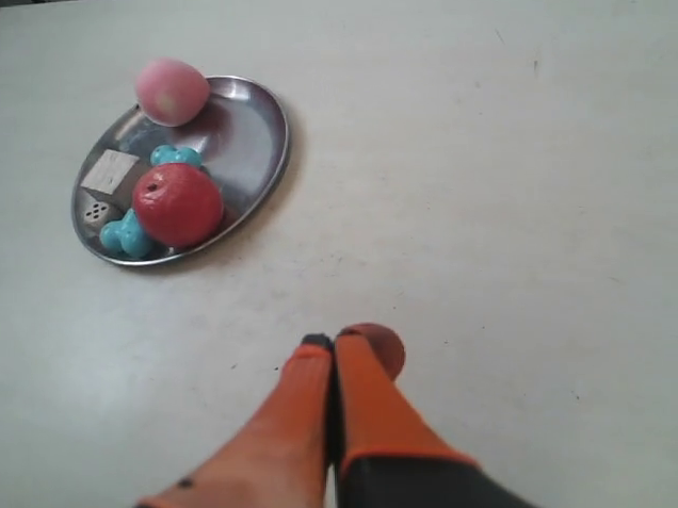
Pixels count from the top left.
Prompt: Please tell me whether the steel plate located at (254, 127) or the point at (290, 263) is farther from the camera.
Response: steel plate located at (254, 127)

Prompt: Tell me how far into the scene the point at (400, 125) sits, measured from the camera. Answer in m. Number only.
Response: 0.538

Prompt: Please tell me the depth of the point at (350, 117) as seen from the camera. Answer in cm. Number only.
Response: 56.4

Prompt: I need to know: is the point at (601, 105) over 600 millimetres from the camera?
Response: no

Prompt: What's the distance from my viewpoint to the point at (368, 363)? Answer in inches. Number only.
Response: 4.0

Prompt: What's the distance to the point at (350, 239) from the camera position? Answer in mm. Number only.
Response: 480

